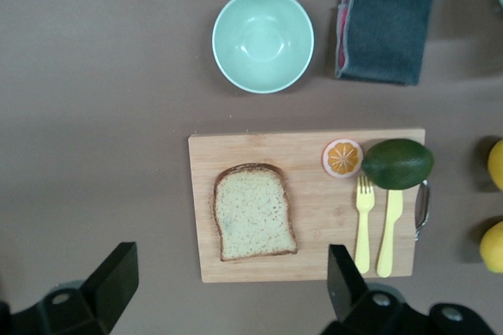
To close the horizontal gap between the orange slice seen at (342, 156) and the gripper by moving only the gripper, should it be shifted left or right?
right

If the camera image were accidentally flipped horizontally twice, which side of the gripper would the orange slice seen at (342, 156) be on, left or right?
right

